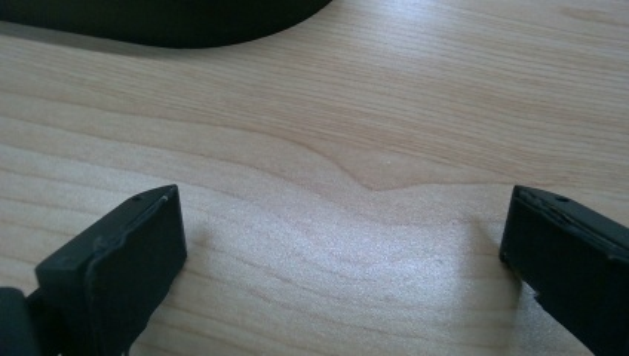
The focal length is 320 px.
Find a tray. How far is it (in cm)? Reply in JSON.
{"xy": [163, 18], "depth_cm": 12.1}
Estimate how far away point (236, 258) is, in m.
0.10
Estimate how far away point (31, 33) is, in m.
0.14
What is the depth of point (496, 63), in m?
0.13
